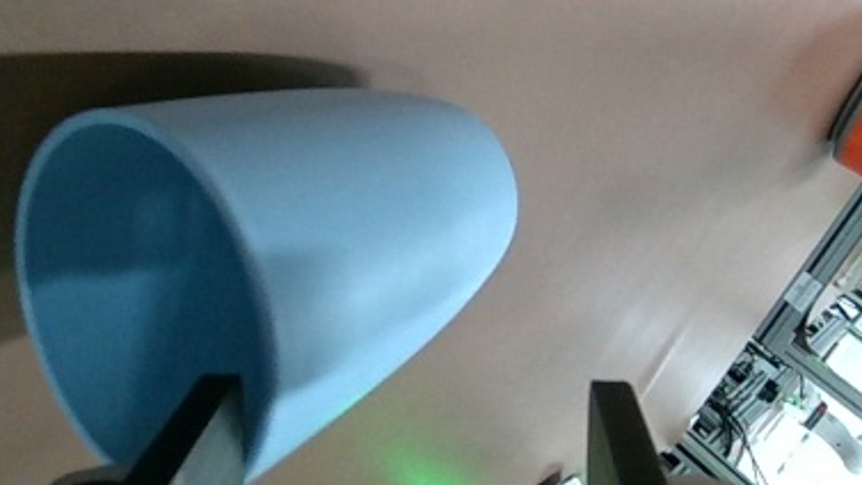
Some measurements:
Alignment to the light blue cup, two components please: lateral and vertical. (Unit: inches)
left: 0.9, then up: 1.7
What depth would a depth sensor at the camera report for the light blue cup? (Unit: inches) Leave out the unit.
5.8
